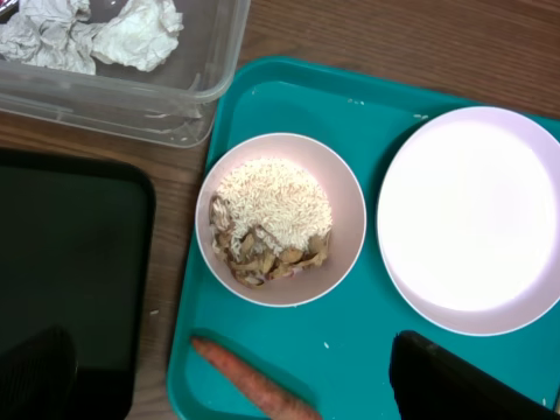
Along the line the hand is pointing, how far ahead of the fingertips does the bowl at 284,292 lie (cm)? Approximately 15.1 cm.
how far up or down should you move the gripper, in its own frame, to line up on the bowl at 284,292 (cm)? 10.2 cm down.
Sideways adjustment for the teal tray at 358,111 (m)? 0.104 m right.
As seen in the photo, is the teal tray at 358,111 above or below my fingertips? Above.
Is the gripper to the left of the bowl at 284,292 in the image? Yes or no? Yes
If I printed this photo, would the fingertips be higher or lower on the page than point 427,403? Higher.
